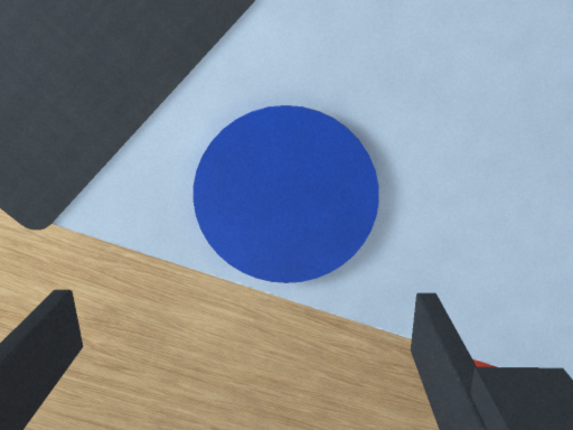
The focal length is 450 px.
fingers-to-coaster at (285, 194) vertical offset, gripper frame: up by 2 millimeters
the point at (351, 254) separation from fingertips: 116 millimeters
jaw alignment to the point at (375, 136): right by 49 millimeters, then up by 29 millimeters
sideways offset of the coaster from fingertips: right by 8 millimeters
the coaster camera depth: 215 millimeters
sideways move to the point at (488, 292): right by 115 millimeters
